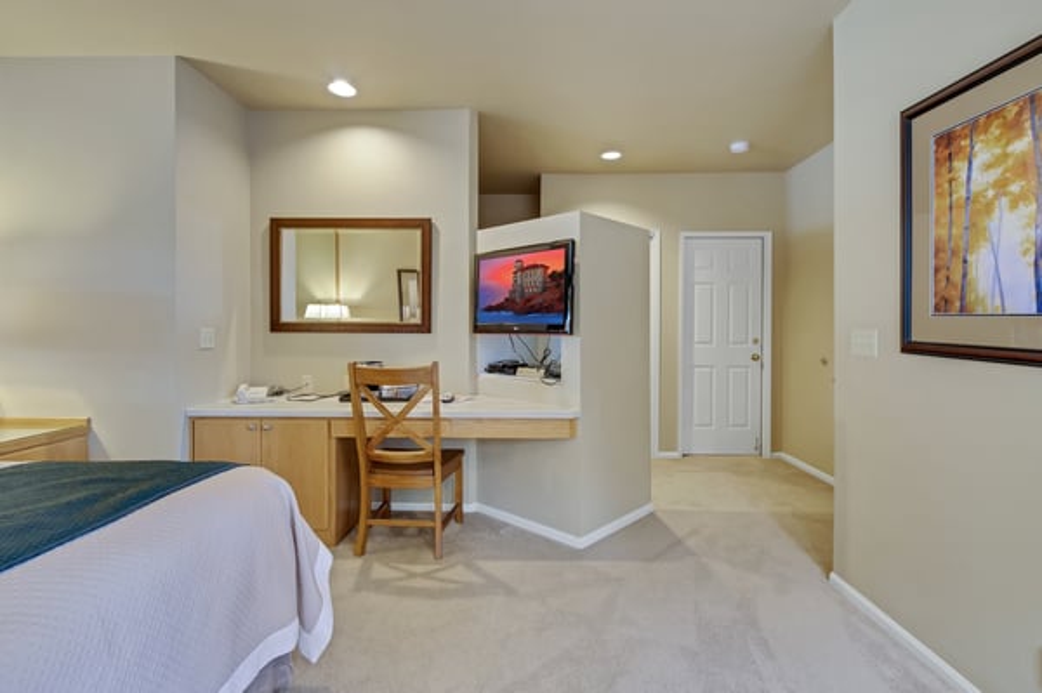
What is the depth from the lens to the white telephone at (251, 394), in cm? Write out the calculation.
Opposite edges: (235, 393), (269, 393)
Actual span across the view ≈ 20.4 cm
Span in pixels = 269 - 235 = 34 px
Focal length ≈ 470 px
Depth = focal length × actual span / span in pixels = 470 × 20.4 / 34 = 282.0 cm
